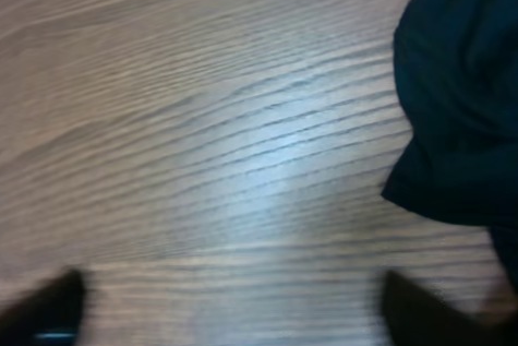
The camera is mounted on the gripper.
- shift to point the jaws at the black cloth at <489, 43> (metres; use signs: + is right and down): (+0.151, -0.045)
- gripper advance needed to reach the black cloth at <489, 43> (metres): 0.145
